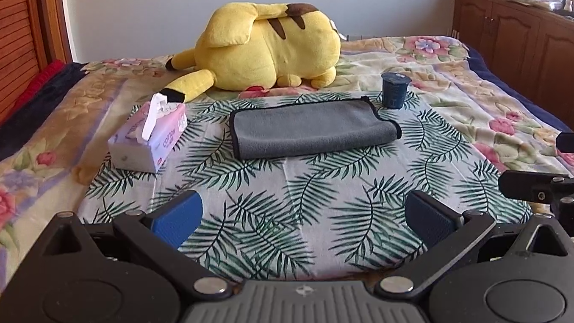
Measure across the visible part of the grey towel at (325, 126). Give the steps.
Real size ~ 28.3 cm
Endpoints: (231, 136), (393, 120)
Apparent size = sqrt((393 - 231)**2 + (136 - 120)**2) = 163 px
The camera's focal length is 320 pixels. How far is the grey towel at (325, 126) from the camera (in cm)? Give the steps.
Distance from the camera = focal length * real size / apparent size = 320 * 28.3 / 163 = 55.6 cm
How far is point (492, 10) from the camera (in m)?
1.46
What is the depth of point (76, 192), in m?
0.41
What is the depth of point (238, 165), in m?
0.47
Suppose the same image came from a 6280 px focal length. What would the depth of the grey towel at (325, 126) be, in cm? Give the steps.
Distance from the camera = focal length * real size / apparent size = 6280 * 28.3 / 163 = 1090.3 cm
